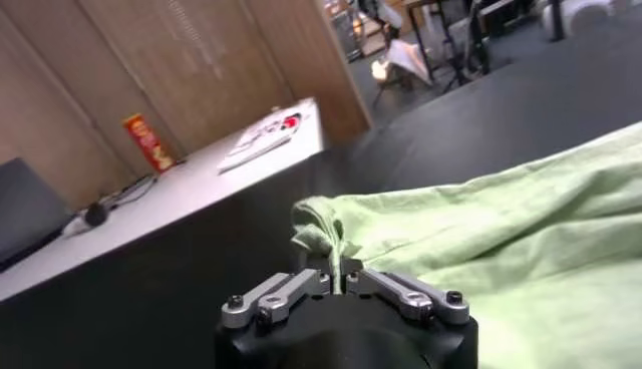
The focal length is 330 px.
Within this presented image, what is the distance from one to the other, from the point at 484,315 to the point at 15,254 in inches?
50.93

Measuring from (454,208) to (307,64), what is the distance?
922 mm

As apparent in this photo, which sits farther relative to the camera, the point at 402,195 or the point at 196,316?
the point at 196,316

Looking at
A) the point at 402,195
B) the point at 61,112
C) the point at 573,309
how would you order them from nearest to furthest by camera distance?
the point at 573,309 → the point at 402,195 → the point at 61,112

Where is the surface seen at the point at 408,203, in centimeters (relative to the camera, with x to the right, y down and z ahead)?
(8.4, 1.7, 31.7)

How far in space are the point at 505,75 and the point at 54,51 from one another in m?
1.64

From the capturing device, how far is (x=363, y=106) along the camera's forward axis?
100.8cm

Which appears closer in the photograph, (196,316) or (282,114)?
(196,316)

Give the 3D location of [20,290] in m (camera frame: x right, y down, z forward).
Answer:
(-0.692, 0.241, 0.752)

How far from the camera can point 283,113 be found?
3.167 ft

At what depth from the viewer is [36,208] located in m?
1.03

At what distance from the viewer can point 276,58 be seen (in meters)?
1.28

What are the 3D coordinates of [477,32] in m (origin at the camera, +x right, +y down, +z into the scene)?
(0.965, -0.942, 2.014)

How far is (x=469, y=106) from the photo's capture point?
0.48 meters

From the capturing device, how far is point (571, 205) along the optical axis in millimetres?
258

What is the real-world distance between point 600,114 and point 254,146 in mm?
651

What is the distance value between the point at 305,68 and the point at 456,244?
98.5 cm

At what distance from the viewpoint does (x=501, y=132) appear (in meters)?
0.39

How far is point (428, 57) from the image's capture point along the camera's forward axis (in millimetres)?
3220

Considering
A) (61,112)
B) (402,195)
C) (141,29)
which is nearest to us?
(402,195)

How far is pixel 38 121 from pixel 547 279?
1793 millimetres

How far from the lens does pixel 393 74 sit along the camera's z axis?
3.61 metres

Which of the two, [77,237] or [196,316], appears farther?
[77,237]
